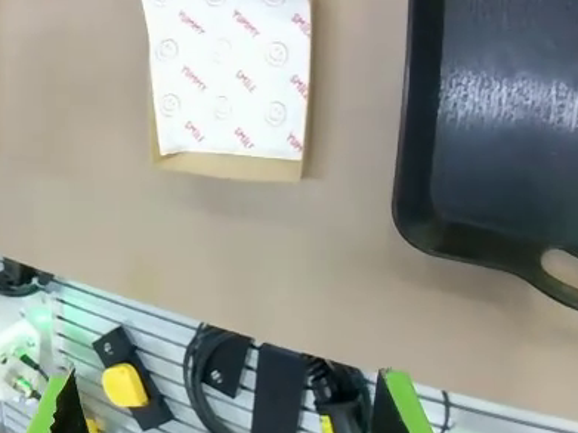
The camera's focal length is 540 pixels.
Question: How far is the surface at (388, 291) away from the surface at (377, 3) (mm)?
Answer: 203

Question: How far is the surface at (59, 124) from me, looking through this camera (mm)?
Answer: 485

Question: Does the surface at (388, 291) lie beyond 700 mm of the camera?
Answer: No.

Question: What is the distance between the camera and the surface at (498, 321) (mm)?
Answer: 356

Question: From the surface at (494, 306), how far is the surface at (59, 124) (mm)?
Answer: 417

